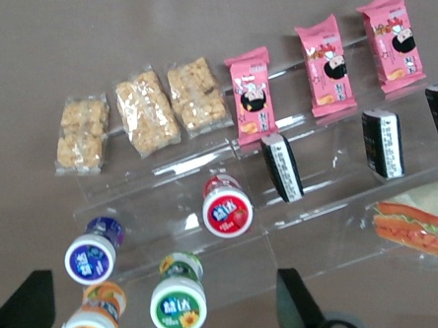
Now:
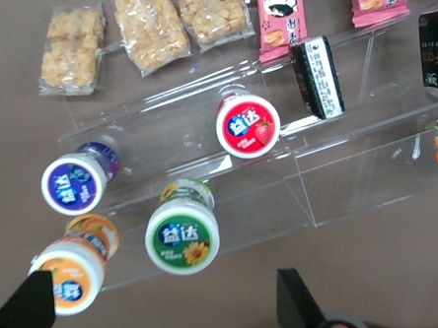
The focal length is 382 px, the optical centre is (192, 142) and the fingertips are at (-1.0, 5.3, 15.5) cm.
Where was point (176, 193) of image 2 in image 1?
[172, 268]
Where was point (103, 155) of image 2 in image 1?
[111, 229]
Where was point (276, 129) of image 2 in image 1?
[249, 215]
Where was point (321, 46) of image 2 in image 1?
[283, 147]
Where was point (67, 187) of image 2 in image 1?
[85, 263]
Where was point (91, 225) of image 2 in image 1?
[104, 292]
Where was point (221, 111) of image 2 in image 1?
[206, 202]
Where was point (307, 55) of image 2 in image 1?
[272, 154]
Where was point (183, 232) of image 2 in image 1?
[179, 304]
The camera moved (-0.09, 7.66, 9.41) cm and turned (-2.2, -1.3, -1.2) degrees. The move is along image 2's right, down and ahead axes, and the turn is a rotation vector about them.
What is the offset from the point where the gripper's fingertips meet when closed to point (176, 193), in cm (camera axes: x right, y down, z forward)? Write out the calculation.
Same point in image 1: (172, 268)
Lens distortion: small
Without the rotation = (172, 268) rotated by (2.2, 1.3, 1.2) degrees = (178, 251)
Parallax in y = 251 - 193 = 58 px
Pixels from centre = 251 - 142 = 109 px
Depth = (focal length * move down - pixels from centre * move ahead) / parallax = (382 * 7.66 - 109 * 9.41) / 58 = (2926.12 - 1025.69) / 58 = 1900.43 / 58 = 32.8 cm
Right of the camera = (x - centre x) * depth / focal length = (176 - 192) * 32.8 / 382 = -1.4 cm
Down from the camera = (y - centre y) * depth / focal length = (193 - 142) * 32.8 / 382 = 4.4 cm
Offset = (right, down, depth) - fingertips = (-1.4, 4.4, 32.8) - (-1.0, 5.3, 15.5) = (-0.4, -0.9, 17.3) cm
Is that point where the fingertips would close? no
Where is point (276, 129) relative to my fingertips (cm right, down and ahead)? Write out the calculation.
Same point in image 1: (249, 215)
Lens distortion: small
Without the rotation = (249, 215) rotated by (2.2, 1.3, 1.2) degrees = (256, 201)
Parallax in y = 201 - 129 = 72 px
Pixels from centre = 201 - 142 = 59 px
Depth = (focal length * move down - pixels from centre * move ahead) / parallax = (382 * 7.66 - 59 * 9.41) / 72 = (2926.12 - 555.19) / 72 = 2370.93 / 72 = 32.9 cm
Right of the camera = (x - centre x) * depth / focal length = (276 - 192) * 32.9 / 382 = 7.2 cm
Down from the camera = (y - centre y) * depth / focal length = (129 - 142) * 32.9 / 382 = -1.1 cm
Offset = (right, down, depth) - fingertips = (7.2, -1.1, 32.9) - (-1.0, 5.3, 15.5) = (8.2, -6.4, 17.4) cm
Is that point where the fingertips would close? no
